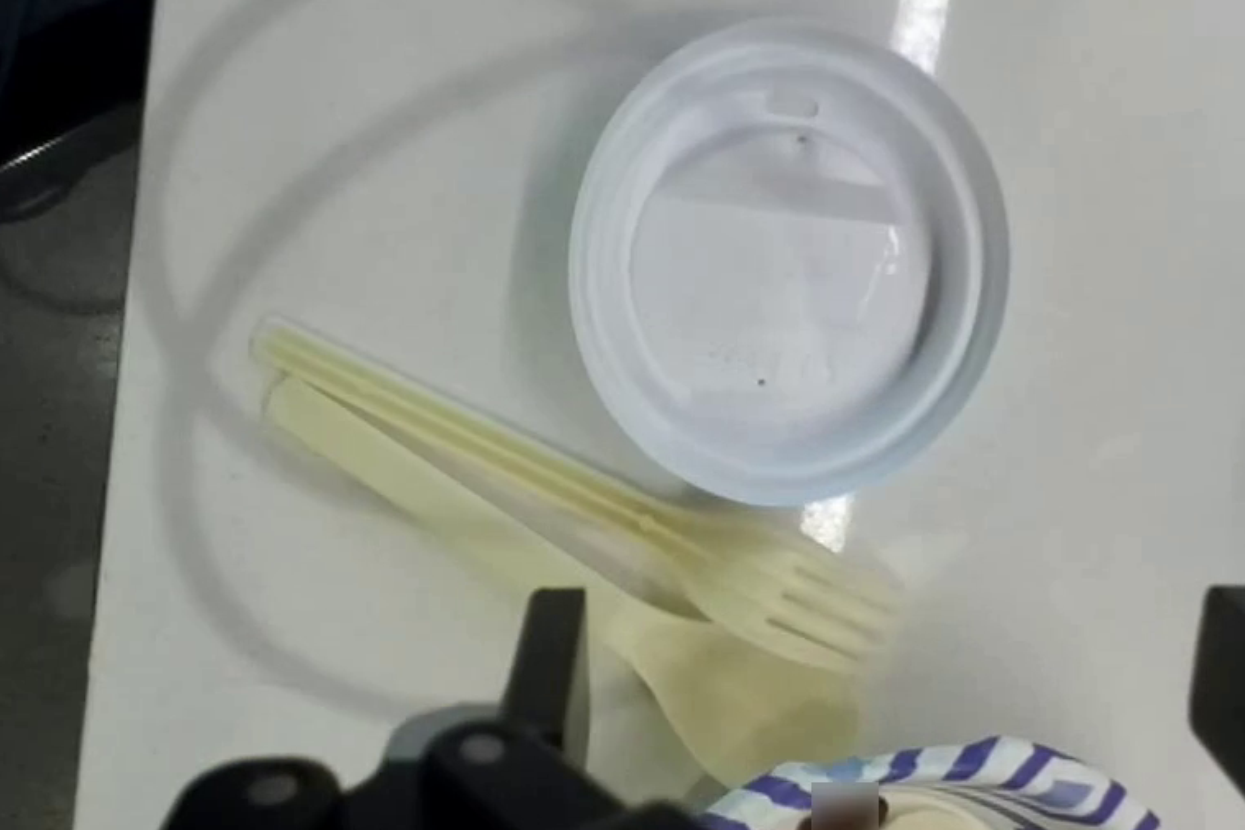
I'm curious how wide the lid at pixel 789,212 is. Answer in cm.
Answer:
approximately 9.6 centimetres
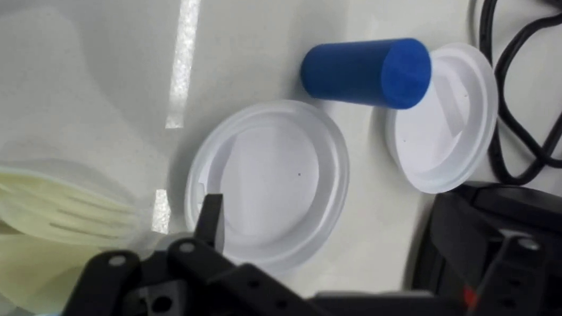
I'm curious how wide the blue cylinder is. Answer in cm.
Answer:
approximately 2.7 centimetres
